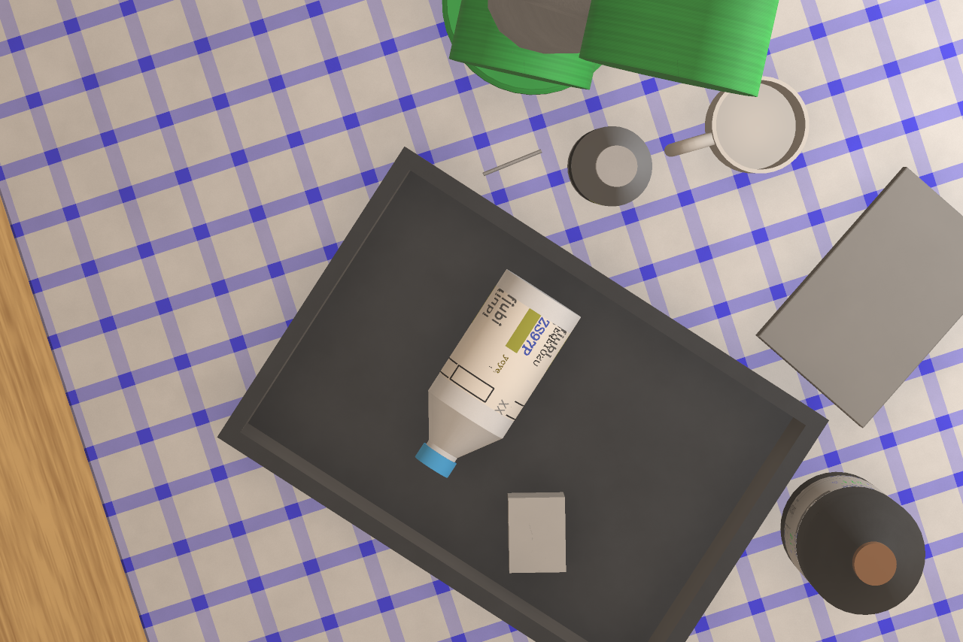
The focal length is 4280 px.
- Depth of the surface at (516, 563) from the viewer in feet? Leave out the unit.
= 10.8
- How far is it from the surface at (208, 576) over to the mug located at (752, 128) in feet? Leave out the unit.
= 1.8
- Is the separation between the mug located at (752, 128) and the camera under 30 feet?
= Yes.
